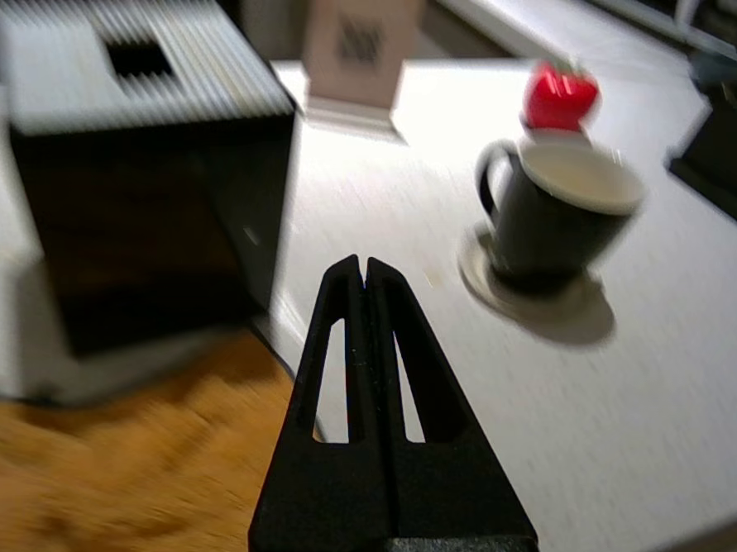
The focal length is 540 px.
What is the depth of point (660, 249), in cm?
49.0
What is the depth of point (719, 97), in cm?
53.6
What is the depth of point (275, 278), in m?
0.34
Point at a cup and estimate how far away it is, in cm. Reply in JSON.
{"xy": [564, 209], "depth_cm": 35.2}
